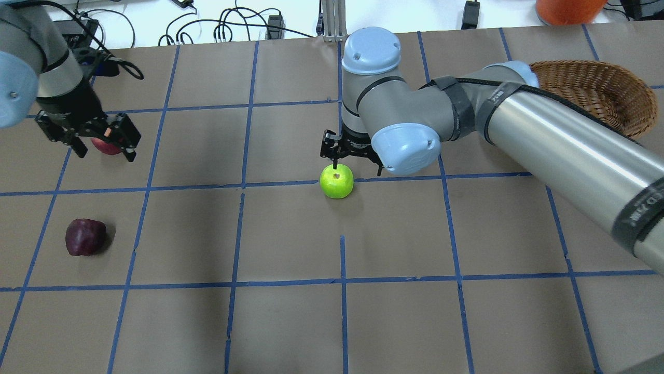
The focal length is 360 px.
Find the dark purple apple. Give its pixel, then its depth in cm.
(84, 236), 79.0 cm
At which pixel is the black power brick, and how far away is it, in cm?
(273, 33), 116.8 cm
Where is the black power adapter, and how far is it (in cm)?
(470, 15), 115.7 cm
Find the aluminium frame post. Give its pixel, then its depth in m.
(334, 28), 1.026 m
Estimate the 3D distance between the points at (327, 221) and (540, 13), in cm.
98.2
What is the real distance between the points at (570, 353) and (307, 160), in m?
0.689
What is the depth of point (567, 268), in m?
0.774
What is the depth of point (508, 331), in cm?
72.6
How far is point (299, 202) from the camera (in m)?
0.866
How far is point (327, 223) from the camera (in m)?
0.840
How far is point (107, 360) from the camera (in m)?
0.744
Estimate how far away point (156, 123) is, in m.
0.987
